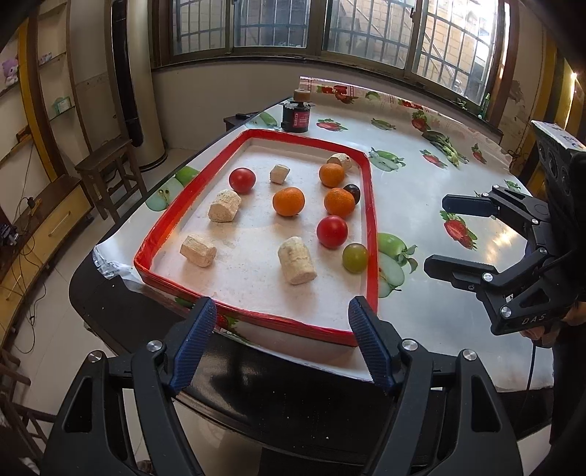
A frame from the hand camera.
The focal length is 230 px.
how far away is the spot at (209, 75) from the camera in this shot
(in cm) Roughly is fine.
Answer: ~131 cm
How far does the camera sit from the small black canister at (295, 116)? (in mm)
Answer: ~404 mm
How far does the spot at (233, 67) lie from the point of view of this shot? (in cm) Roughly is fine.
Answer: ~123 cm
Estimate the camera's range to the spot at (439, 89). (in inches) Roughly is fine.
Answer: ~37 in
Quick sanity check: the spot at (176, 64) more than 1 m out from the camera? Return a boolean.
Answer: true
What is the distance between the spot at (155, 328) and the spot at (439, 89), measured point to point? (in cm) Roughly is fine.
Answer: ~172 cm
